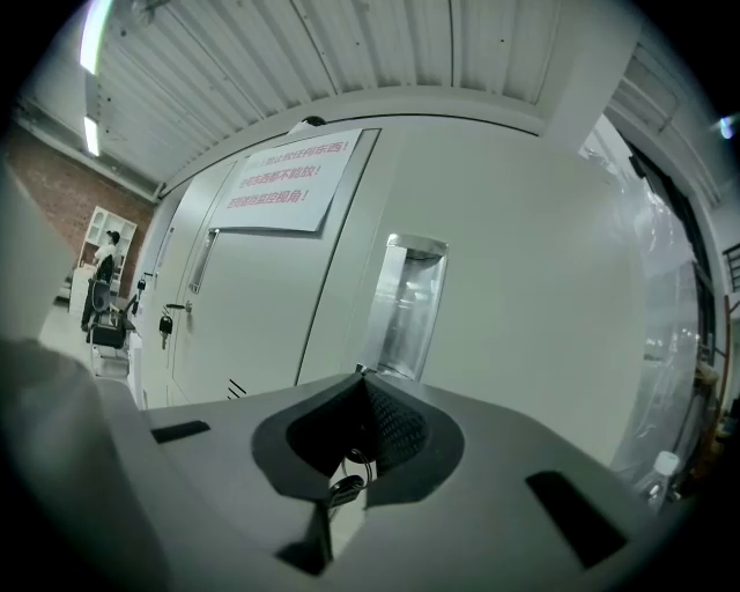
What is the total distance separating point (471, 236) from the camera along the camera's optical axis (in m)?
0.114

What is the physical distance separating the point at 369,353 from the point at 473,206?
0.137 m

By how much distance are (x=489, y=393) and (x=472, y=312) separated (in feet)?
0.183

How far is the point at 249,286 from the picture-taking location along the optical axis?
16.1 centimetres

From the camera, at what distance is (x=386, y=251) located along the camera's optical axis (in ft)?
0.422

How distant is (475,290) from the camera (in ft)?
0.351

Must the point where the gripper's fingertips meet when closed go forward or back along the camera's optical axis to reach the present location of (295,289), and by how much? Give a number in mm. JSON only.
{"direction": "forward", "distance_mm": 37}

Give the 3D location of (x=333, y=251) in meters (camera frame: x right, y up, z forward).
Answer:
(-0.028, 0.033, 0.141)

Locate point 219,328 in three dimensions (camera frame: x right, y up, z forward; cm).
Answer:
(-17.2, -4.3, 16.4)

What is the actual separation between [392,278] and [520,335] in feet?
0.322

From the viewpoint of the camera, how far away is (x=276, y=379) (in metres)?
0.132

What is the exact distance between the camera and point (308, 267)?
144 millimetres

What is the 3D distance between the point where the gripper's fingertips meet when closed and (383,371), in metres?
0.019

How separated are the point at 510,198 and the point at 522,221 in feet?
0.075

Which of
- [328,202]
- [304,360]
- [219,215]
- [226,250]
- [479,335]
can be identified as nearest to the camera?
[479,335]

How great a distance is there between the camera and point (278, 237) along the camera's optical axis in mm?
162

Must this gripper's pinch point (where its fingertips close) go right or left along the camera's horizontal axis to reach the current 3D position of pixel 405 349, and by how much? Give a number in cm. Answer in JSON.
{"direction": "right", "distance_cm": 3.2}

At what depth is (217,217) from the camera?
0.212 m

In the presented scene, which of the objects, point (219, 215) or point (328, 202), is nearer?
point (328, 202)

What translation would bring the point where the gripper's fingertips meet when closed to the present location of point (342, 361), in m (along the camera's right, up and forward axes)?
(-0.011, 0.003, 0.014)

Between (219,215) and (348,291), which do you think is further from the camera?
(219,215)

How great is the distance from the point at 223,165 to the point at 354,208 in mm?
385

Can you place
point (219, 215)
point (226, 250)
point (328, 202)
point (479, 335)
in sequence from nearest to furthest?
1. point (479, 335)
2. point (328, 202)
3. point (226, 250)
4. point (219, 215)

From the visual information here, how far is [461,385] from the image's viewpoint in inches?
3.84

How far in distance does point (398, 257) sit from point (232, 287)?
0.180 metres

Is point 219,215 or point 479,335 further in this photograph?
point 219,215

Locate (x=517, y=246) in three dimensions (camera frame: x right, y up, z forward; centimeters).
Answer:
(11.0, 3.3, 10.4)
